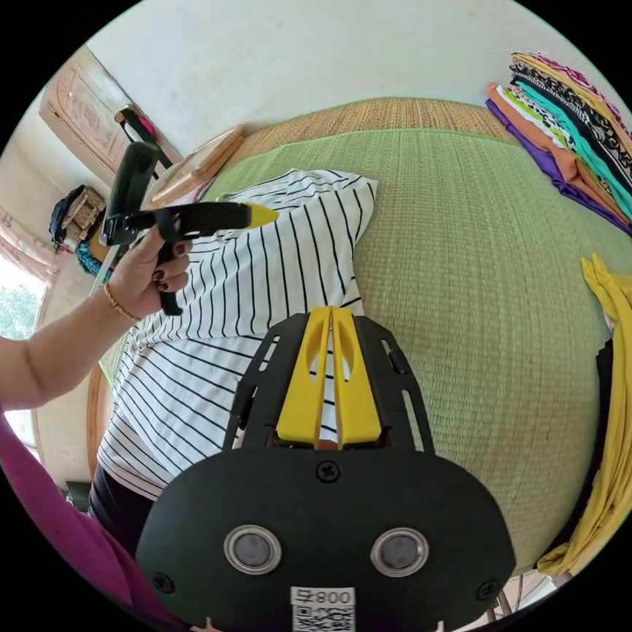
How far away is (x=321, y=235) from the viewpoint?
0.902 ft

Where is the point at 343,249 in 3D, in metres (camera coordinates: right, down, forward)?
(0.035, -0.086, 0.251)

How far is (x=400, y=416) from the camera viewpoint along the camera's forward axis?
0.201 feet

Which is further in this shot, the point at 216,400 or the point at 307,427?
the point at 216,400

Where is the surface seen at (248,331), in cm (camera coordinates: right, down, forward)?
(-9.2, 2.1, 26.8)

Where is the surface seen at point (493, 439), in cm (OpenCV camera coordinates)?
(16.9, 12.1, 12.7)

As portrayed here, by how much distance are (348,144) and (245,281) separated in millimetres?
379

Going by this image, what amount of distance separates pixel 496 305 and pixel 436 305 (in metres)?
0.071

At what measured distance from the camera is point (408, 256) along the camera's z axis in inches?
8.82

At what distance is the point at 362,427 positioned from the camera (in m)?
0.060

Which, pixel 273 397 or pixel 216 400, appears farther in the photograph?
pixel 216 400

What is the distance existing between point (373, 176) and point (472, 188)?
168 mm

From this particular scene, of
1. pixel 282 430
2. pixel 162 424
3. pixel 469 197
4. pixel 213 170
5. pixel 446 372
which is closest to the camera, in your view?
pixel 282 430

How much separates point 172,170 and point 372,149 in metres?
1.028

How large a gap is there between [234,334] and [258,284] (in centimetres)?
8.0

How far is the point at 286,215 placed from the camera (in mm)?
308

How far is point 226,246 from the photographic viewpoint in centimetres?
34.0

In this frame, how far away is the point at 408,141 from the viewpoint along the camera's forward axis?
296mm

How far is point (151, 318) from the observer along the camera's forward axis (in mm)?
383

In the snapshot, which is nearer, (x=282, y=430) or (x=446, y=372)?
(x=282, y=430)

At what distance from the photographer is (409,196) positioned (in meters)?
0.252

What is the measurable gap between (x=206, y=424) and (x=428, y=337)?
312mm

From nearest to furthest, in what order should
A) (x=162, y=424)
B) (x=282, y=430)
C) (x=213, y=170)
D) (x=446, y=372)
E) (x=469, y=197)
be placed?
(x=282, y=430)
(x=446, y=372)
(x=469, y=197)
(x=162, y=424)
(x=213, y=170)
